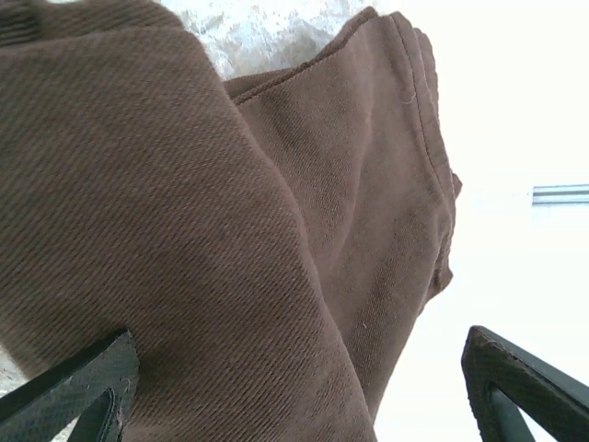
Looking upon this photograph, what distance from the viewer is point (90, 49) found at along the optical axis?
0.298ft

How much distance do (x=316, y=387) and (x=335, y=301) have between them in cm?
9.8

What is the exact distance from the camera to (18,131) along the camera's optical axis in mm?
83

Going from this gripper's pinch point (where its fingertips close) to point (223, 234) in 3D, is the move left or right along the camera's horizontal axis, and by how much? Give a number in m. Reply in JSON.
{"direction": "left", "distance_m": 0.021}

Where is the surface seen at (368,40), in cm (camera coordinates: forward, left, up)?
(22.2, -4.7, 11.4)

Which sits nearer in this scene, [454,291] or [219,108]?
[219,108]

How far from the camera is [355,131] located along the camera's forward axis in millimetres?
198

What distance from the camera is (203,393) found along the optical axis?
94 mm

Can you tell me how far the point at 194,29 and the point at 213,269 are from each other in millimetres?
115

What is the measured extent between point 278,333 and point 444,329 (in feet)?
1.08

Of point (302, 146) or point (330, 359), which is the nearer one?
point (330, 359)

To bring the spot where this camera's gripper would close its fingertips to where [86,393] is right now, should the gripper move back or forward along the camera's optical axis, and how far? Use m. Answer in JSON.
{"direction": "back", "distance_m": 0.022}

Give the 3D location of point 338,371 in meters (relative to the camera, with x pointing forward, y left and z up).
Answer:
(0.115, -0.014, -0.047)

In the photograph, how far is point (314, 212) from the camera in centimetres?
17.9

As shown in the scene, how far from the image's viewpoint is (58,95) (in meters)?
0.09

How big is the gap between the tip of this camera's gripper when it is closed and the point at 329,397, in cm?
2.9

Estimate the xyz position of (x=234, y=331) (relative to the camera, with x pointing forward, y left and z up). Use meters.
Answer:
(0.097, 0.016, -0.029)

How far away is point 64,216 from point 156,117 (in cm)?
3.4

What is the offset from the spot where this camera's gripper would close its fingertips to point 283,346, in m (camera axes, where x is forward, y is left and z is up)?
(0.004, 0.004, -0.001)

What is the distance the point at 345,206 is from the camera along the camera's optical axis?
0.636 ft

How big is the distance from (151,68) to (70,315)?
0.219 ft

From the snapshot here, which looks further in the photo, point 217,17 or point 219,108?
point 217,17

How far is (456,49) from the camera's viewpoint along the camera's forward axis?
1.266 feet

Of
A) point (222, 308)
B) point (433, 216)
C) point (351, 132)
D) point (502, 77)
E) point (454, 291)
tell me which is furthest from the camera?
point (502, 77)

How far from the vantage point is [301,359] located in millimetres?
101

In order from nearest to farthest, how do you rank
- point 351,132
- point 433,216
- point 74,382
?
point 74,382
point 351,132
point 433,216

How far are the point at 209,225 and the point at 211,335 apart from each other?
0.096ft
